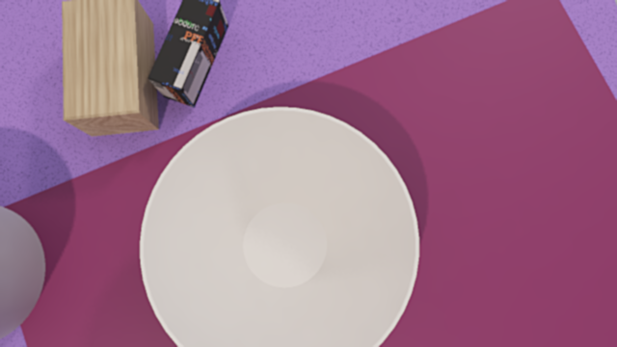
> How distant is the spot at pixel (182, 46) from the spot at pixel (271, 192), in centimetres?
11.7
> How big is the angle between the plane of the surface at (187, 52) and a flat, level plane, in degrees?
0
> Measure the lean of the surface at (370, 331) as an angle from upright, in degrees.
35
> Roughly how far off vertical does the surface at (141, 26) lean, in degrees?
0
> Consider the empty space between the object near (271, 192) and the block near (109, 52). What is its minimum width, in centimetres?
4.9
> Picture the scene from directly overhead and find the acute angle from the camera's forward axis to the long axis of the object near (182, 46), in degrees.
22
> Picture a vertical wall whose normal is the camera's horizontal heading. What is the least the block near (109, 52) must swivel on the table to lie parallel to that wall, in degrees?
84
